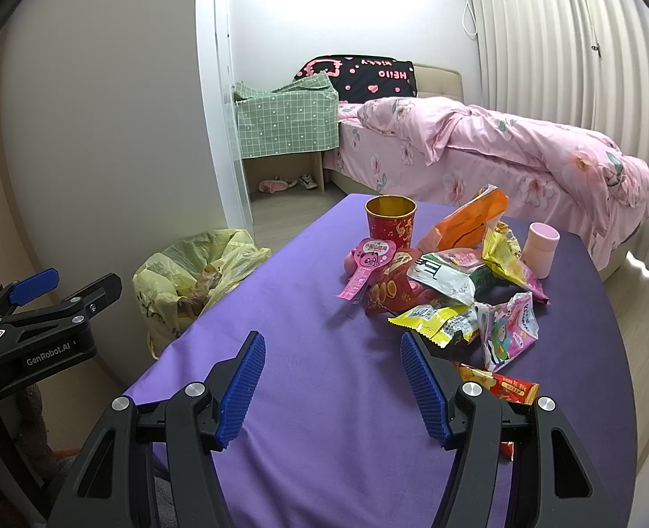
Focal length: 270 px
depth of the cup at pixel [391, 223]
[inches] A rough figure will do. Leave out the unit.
13
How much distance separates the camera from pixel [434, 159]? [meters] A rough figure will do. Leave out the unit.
0.77
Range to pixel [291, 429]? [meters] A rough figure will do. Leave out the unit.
0.20
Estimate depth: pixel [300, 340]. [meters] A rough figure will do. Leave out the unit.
0.28
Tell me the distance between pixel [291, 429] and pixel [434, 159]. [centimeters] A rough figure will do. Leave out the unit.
83
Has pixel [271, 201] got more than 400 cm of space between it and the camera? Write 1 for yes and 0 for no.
0
